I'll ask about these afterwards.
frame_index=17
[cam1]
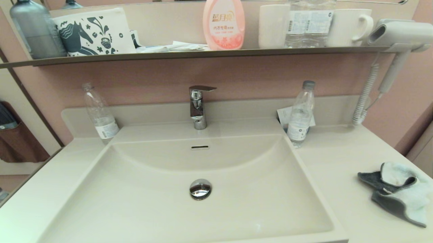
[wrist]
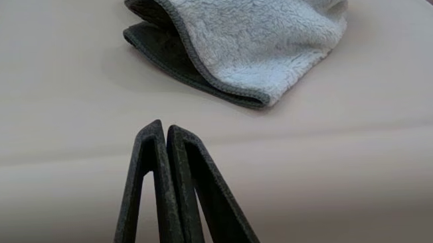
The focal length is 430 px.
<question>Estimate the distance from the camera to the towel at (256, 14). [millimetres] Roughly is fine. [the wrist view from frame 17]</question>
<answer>256 mm.</answer>
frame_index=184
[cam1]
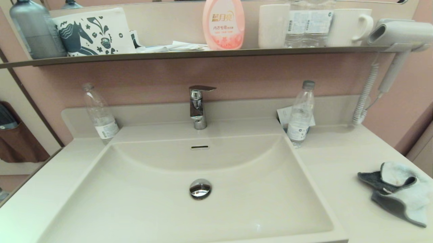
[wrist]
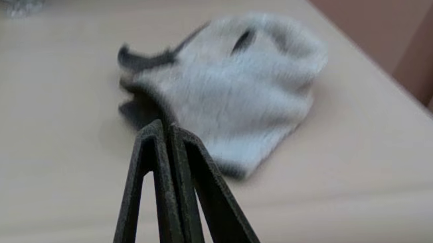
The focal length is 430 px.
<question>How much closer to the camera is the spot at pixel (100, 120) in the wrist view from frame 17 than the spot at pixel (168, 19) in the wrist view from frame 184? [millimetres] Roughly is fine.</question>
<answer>240 mm.</answer>
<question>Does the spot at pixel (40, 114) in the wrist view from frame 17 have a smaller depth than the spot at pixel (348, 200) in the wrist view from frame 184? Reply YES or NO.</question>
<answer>YES.</answer>
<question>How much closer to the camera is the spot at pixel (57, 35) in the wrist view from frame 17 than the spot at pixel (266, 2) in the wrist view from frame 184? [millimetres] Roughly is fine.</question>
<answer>231 mm.</answer>
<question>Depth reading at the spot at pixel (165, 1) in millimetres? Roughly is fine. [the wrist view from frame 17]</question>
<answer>244 mm.</answer>
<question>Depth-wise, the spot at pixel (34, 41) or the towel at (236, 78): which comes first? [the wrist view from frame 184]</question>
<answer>The towel at (236, 78).</answer>
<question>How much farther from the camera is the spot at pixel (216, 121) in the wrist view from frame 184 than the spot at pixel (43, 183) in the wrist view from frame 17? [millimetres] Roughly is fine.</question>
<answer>95 mm.</answer>
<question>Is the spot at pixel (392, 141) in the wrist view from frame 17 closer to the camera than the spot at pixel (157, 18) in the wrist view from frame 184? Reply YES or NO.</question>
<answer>YES.</answer>
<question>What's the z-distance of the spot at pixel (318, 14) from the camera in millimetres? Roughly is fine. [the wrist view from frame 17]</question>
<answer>278 mm.</answer>
